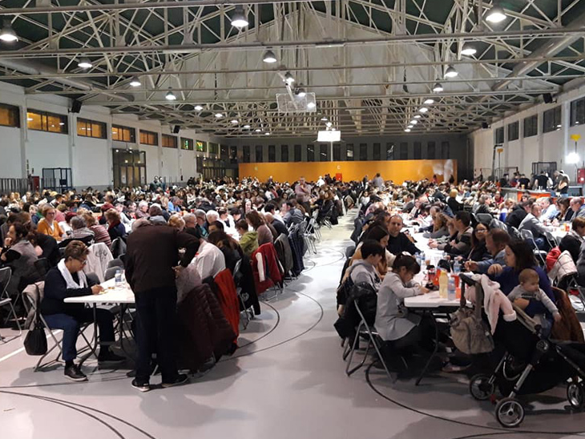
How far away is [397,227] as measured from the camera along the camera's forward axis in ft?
21.9

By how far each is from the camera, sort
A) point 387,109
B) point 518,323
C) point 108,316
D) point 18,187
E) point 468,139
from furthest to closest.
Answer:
point 468,139 → point 387,109 → point 18,187 → point 108,316 → point 518,323

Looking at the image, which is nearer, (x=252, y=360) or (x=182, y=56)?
(x=252, y=360)

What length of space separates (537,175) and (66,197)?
51.9ft

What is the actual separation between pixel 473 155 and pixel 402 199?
24563 mm

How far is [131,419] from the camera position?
12.6 feet

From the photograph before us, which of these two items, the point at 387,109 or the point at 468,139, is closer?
the point at 387,109

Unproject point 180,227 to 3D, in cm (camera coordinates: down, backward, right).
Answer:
(10, -695, -144)

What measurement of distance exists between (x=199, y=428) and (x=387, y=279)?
70.1 inches

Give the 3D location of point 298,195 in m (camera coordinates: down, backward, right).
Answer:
(-0.70, -15.56, 0.17)

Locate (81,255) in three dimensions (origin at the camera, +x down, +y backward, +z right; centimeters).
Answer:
(31, -468, -183)

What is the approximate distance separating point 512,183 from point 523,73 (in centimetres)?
584

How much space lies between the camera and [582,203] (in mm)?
10133

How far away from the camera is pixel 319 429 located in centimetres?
364

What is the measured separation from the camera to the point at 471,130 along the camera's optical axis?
3979 cm

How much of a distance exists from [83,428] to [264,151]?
41.1 meters

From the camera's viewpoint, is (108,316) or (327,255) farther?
(327,255)

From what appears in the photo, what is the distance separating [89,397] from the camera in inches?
167

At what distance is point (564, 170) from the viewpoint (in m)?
20.1

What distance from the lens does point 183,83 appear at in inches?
915

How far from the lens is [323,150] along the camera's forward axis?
4340 centimetres

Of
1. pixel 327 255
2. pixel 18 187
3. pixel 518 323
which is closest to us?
pixel 518 323

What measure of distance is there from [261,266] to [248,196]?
8504 millimetres
